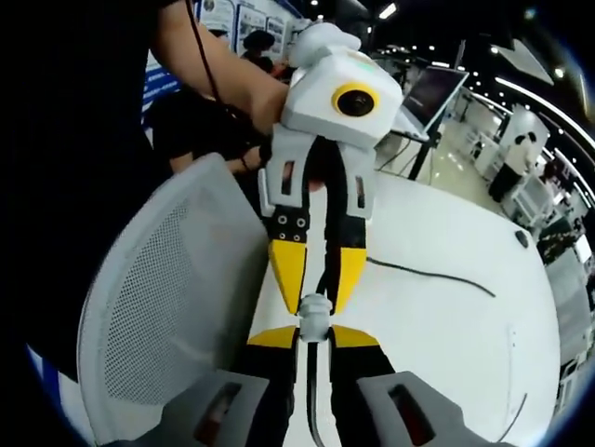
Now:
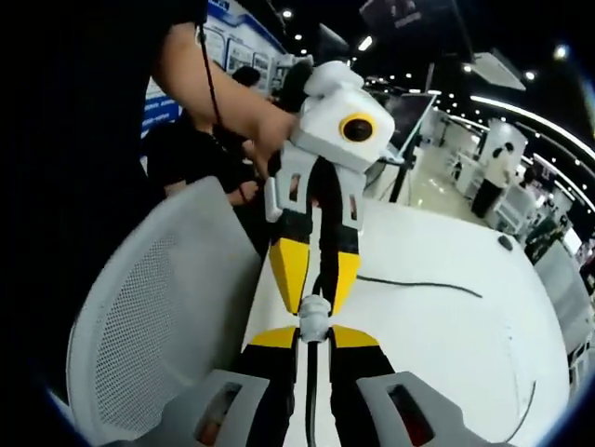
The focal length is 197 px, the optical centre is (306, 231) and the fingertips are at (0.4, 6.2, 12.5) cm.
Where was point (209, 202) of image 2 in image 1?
[213, 183]
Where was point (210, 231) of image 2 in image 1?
[216, 212]
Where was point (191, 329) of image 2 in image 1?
[201, 309]
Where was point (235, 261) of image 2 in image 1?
[244, 240]
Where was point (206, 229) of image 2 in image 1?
[212, 210]
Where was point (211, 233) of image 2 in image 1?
[217, 213]
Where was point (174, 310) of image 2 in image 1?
[183, 290]
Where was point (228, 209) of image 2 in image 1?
[234, 188]
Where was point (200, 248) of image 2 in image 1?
[207, 228]
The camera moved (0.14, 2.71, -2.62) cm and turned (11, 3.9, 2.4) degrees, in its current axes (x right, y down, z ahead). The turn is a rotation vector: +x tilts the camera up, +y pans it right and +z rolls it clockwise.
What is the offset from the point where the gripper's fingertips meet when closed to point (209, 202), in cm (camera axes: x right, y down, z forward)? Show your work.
Match in image 1: (213, 183)
Lens distortion: too large to triangulate
Estimated depth ~ 27.9 cm
Right of the camera ~ -15.0 cm
Down from the camera ~ -4.5 cm
From the fingertips = (right, down, depth) - fingertips = (-15.0, -4.5, 27.9) - (0.4, 6.2, 12.5) = (-15.4, -10.7, 15.4) cm
Is that point where the fingertips would close? no
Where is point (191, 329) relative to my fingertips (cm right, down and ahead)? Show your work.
Match in image 1: (201, 309)
Lens distortion: too large to triangulate
Estimated depth ~ 21.6 cm
Right of the camera ~ -15.9 cm
Down from the camera ~ 13.7 cm
From the fingertips = (right, down, depth) - fingertips = (-15.9, 13.7, 21.6) - (0.4, 6.2, 12.5) = (-16.3, 7.5, 9.1) cm
Is that point where the fingertips would close? no
